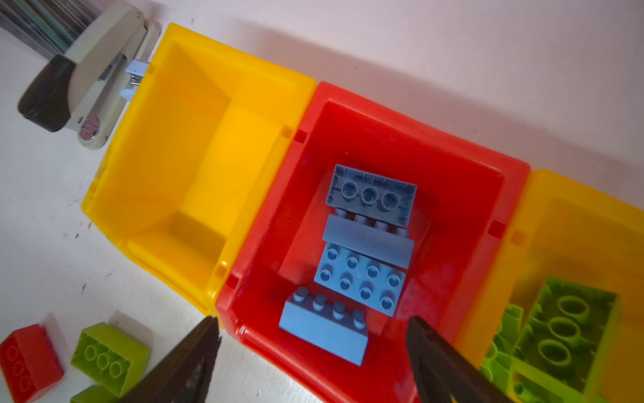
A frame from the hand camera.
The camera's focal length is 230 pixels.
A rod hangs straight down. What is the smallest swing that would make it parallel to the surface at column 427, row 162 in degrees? 5 deg
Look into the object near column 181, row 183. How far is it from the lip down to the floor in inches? 3.0 inches
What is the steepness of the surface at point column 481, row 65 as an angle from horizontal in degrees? 0 deg
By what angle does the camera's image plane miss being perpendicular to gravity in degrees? 10 deg
